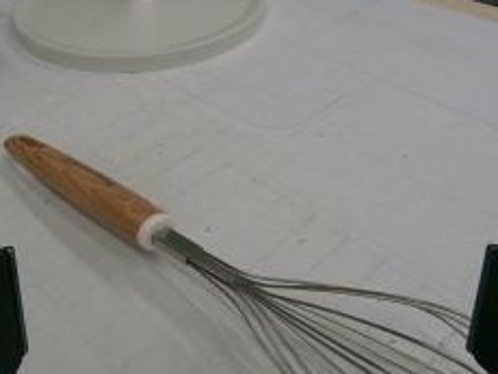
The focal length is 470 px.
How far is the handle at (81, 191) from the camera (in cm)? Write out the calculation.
Physical size ≈ 1.9 cm
Edges: (73, 205), (94, 170)
Apparent size = √((94 - 73)² + (205 - 170)²) = 41 px
Distance = focal length · physical size / apparent size = 470 · 1.9 / 41 = 21.8 cm
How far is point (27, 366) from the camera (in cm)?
17.9
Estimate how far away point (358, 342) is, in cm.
17.9
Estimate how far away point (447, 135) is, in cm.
26.3
